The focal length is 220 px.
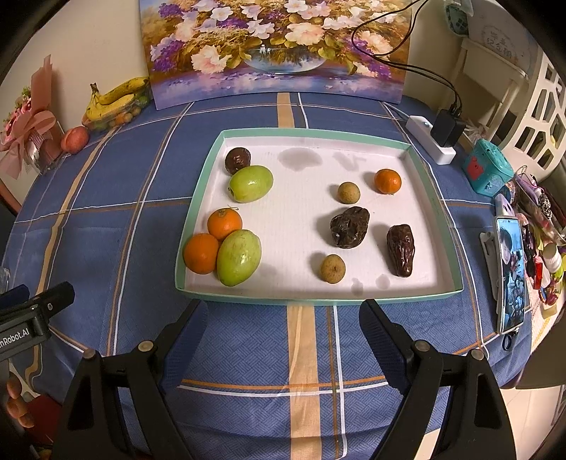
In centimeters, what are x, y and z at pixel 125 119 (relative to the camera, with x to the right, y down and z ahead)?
(-38.0, -29.9, 35.9)

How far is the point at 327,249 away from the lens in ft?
0.718

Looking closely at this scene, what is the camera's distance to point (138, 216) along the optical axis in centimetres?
24.3

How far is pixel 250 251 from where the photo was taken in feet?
0.602

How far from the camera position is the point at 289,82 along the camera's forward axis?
368 mm

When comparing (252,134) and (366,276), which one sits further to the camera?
(252,134)

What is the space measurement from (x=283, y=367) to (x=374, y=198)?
0.216m

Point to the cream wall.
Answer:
[88, 42]

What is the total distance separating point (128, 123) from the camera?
1.212 feet

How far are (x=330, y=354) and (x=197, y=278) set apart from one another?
0.147m

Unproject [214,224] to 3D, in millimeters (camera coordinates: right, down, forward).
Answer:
(-64, -18, 200)

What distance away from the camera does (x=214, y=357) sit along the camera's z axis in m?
0.170

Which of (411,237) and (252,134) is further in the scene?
(252,134)

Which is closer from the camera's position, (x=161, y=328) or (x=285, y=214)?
(x=161, y=328)

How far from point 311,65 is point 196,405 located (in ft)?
1.854

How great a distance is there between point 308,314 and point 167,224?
19.1 cm

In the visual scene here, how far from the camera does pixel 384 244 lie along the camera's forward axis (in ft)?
0.727

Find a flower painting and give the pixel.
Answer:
(279,50)

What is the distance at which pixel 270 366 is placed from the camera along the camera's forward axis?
16.8 centimetres
